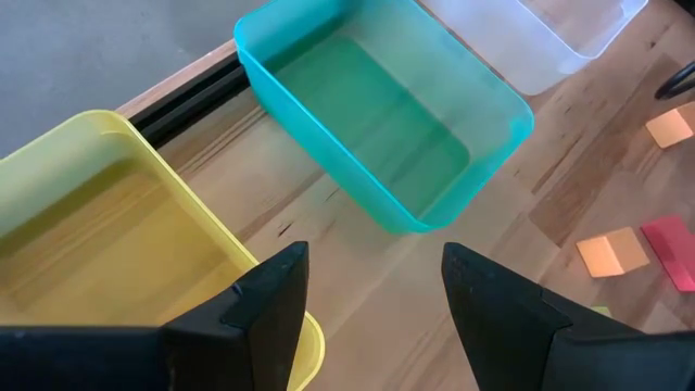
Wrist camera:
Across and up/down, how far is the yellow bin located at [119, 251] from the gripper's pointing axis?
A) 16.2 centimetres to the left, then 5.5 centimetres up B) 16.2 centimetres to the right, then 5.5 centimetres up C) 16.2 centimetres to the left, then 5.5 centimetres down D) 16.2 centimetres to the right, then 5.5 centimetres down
C) 16.2 centimetres to the left, then 5.5 centimetres down
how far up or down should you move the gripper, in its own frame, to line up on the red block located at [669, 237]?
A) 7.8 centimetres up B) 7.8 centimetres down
B) 7.8 centimetres down
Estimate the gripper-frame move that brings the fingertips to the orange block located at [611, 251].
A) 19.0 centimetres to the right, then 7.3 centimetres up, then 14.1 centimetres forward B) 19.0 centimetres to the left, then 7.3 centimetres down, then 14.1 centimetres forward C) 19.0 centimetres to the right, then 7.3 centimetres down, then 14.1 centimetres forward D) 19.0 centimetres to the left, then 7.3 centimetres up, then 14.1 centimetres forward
C) 19.0 centimetres to the right, then 7.3 centimetres down, then 14.1 centimetres forward
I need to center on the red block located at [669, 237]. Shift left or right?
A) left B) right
B) right
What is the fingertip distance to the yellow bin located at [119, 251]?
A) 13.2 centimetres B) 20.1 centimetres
B) 20.1 centimetres
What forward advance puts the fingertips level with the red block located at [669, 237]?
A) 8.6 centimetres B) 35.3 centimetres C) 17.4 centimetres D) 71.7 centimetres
C) 17.4 centimetres
